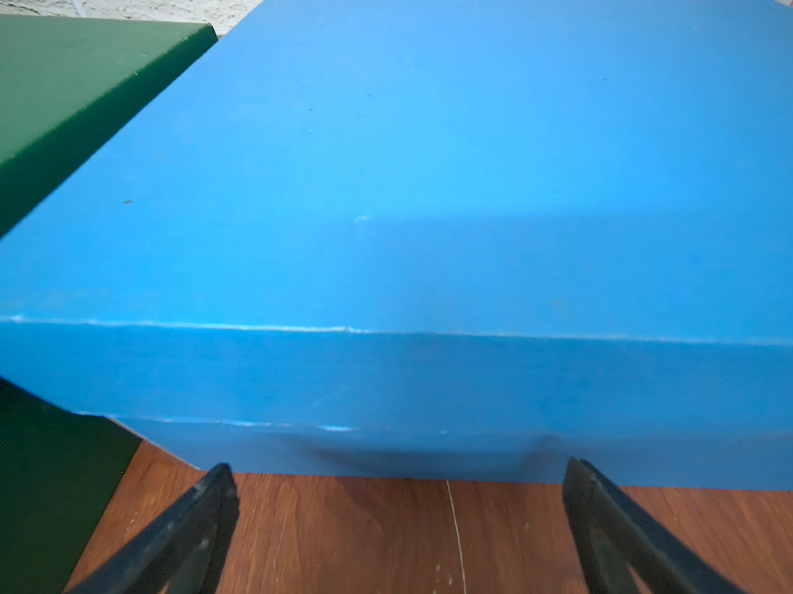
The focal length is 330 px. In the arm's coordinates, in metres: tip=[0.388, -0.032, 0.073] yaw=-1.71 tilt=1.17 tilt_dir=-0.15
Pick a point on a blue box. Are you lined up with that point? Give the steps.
Blue box: pixel (460, 179)
Spot straight below the gripper: (402, 519)
Gap right in the picture: about 0.012 m
Gap up in the picture: about 0.052 m
Picture right, in the arm's axes = (cos(yaw), sin(yaw)) = (cos(-1.71), sin(-1.71)) = (-0.139, -0.990)
Picture up, in the arm's axes = (-sin(yaw), cos(yaw)) = (0.990, -0.139)
Move = gap right * picture right + gap up * picture up = 0.012 * (-0.139, -0.990) + 0.052 * (0.990, -0.139) = (0.050, -0.019) m
Target = tip + move = (0.388, -0.032) + (0.050, -0.019) = (0.438, -0.051) m
Distance to move = sqrt(0.050^2 + (-0.019)^2) = 0.053 m
Lined up (within 0.02 m)? 0.053 >= 0.02, so no
